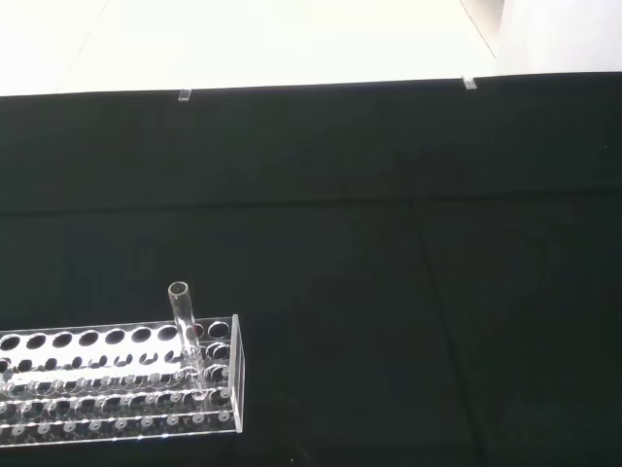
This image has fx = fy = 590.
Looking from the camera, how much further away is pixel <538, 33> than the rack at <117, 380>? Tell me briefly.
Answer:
The gap is 91.1 cm.
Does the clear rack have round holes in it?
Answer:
Yes, the clear rack has rows of round holes.
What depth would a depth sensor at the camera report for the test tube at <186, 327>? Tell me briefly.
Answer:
Roughly 51.3 cm from the viewpoint.
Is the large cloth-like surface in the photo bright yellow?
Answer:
No, it is black or very dark.
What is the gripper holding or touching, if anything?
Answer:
No gripper is visible in the photo, and nothing is seen being held.
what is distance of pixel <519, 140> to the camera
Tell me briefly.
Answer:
That's 90.6 cm.
